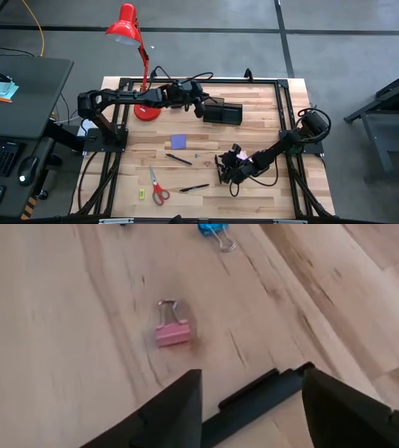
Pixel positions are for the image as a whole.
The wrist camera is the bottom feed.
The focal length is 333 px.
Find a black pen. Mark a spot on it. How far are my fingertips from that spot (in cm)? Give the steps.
Where the fingertips would meet: at (259, 383), depth ≈ 10.9 cm
Black pen: at (251, 400), depth ≈ 13.0 cm
Ahead = object depth − fingertip depth = 13.0 − 10.9 = 2.1 cm
Right of the fingertips ≈ -0.1 cm
Down from the fingertips ≈ 1.0 cm
Total distance = √(ahead² + right² + down²) = √(2.1² + (-0.1)² + 1.0²) = 2.3 cm
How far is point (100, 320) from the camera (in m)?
0.157
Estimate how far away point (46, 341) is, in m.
0.150
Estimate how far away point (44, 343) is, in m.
0.150
